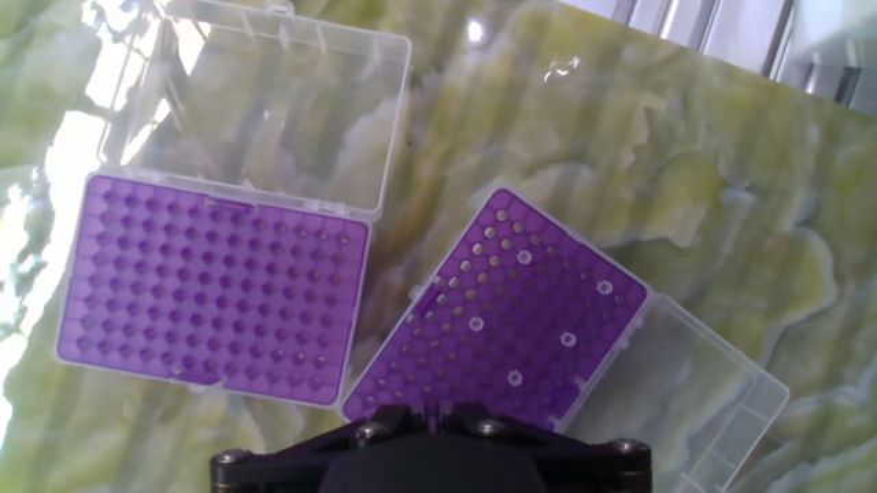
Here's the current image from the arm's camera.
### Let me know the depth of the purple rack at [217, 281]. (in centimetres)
26.2 centimetres

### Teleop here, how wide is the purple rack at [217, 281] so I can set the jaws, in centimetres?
7.8 centimetres

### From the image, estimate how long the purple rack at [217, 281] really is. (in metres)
0.120 metres

